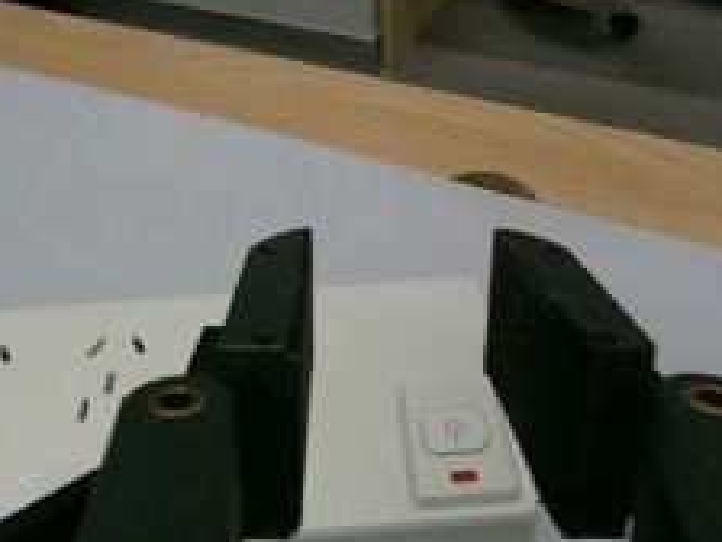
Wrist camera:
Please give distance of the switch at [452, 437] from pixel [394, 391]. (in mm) 23 mm.
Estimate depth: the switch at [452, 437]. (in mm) 197 mm.
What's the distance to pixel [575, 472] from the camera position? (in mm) 79 mm.
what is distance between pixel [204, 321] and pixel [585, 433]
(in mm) 171 mm.
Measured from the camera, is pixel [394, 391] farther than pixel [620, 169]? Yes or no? No.
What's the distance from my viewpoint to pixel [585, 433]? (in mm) 77 mm.
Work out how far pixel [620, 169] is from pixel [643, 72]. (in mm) 1299 mm.
